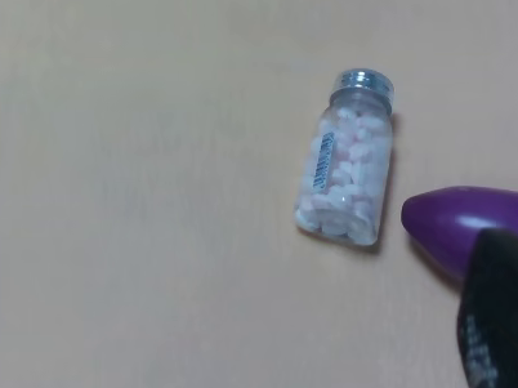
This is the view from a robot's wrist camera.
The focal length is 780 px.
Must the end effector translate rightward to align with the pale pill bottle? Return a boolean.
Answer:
True
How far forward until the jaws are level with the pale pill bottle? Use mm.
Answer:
225
